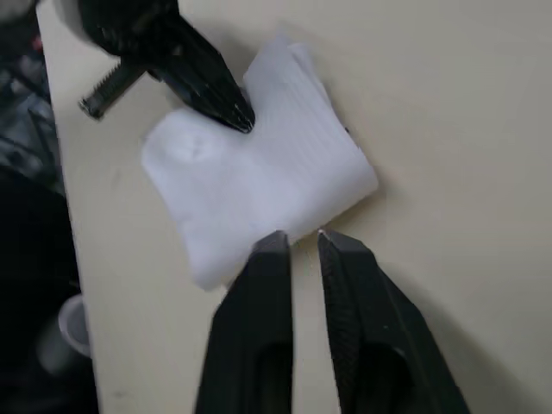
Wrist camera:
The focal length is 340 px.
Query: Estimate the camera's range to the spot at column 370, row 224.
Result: 13.8cm
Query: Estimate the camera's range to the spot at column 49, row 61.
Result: 43.2cm
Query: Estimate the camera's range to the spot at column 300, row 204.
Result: 13.8cm
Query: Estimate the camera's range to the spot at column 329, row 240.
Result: 8.9cm
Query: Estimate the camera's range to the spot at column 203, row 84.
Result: 17.6cm
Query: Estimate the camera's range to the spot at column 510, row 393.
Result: 9.8cm
